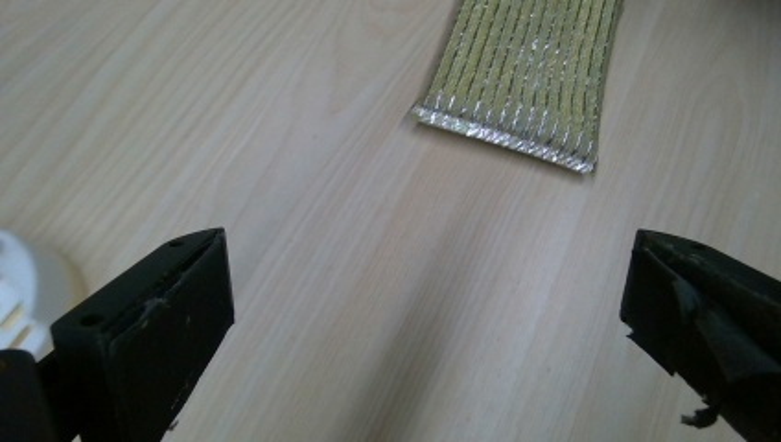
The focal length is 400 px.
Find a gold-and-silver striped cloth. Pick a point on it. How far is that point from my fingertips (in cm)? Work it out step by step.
Where the fingertips would meet: pixel (424, 247), depth ≈ 11.4 cm
Gold-and-silver striped cloth: pixel (512, 96), depth ≈ 21.5 cm
Forward = object depth − fingertip depth = 21.5 − 11.4 = 10.1 cm
Right of the fingertips ≈ 5.6 cm
Down from the fingertips ≈ -7.5 cm
Straight-line distance = √(forward² + right² + down²) = √(10.1² + 5.6² + (-7.5)²) = 13.8 cm
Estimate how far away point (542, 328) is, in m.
0.177
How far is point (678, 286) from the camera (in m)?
0.073
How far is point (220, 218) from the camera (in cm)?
18.6
